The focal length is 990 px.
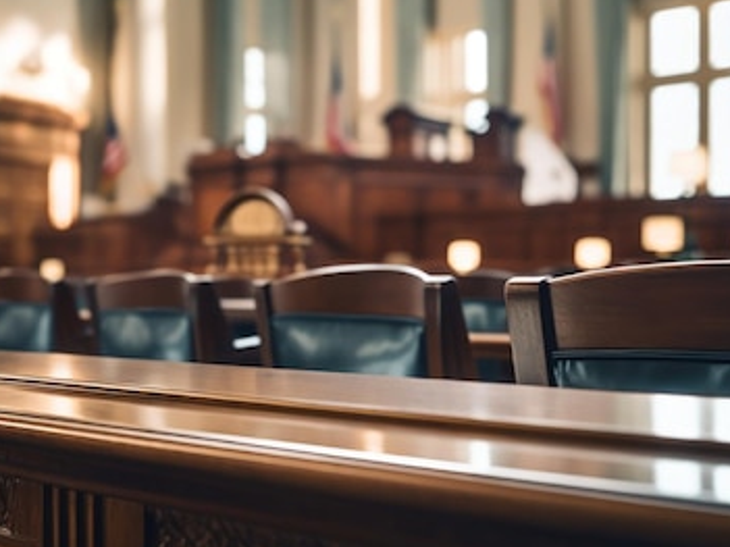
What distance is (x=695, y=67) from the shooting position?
11.6 m

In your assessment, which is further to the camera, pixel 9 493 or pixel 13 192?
pixel 13 192

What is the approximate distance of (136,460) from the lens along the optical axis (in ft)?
2.49

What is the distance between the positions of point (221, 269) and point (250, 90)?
29.4ft

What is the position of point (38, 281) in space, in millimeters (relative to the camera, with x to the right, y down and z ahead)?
(-996, 26, 2943)

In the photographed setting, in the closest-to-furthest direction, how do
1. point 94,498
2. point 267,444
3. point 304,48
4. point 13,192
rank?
point 267,444
point 94,498
point 13,192
point 304,48

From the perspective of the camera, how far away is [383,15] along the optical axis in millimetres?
13410

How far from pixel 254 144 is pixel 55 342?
1134 cm

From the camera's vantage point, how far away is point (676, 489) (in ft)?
1.84

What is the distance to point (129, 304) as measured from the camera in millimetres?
2465

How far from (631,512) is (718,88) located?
11.9 metres

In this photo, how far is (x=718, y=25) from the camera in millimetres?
11514

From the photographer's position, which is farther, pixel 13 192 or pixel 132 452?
pixel 13 192

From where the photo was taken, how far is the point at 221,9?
1331 cm

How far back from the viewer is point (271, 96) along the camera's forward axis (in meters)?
13.6

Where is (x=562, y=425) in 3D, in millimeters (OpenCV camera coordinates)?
(145, 112, 742)

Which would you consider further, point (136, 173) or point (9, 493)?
point (136, 173)

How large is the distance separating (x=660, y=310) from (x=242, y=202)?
4930 mm

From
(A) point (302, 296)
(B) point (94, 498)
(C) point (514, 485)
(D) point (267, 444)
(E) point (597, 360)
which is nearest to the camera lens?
(C) point (514, 485)

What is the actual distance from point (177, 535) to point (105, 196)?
485 inches

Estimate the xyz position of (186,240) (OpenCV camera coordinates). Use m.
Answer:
(-1.82, -0.34, 9.90)

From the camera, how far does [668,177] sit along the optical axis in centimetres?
1153

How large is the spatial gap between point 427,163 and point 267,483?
8.23 m
